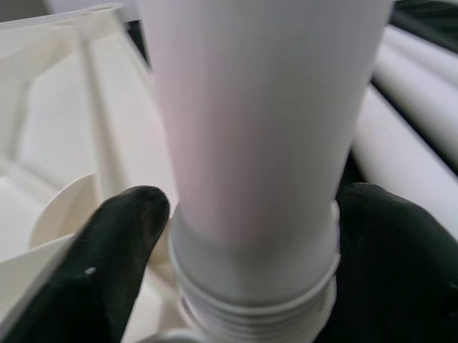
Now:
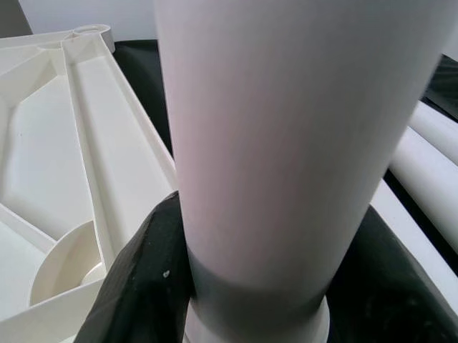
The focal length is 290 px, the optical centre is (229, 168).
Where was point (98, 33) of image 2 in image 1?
[109, 11]
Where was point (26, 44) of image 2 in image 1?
[41, 24]
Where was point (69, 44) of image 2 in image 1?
[81, 22]
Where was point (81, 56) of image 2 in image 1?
[95, 35]
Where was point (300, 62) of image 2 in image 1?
out of view
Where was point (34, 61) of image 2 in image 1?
[48, 40]
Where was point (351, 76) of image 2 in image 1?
out of view
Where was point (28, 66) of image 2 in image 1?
[42, 44]
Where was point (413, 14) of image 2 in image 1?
out of view
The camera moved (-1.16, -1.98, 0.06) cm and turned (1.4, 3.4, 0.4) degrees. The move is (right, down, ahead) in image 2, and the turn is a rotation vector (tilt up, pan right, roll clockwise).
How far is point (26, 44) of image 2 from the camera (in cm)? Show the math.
Same point in image 1: (41, 24)
Lens distortion: small
Corrected for the turn = (41, 24) rotated by (-1.4, -3.4, -0.4) degrees = (17, 28)
Disparity in y = 28 - 44 = -16 px
Pixels from centre = 28 - 168 = -140 px
Depth = (focal length × move down - pixels from centre × move ahead) / disparity = (290 × (-1.98) - (-140) × 0.06) / (-16) = (-574.2 - (-8.4)) / (-16) = -565.8 / (-16) = 35.4 cm
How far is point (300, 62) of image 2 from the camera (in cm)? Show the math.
Same point in image 1: out of view, so can't triangulate
Estimated depth ≈ 4.1 cm
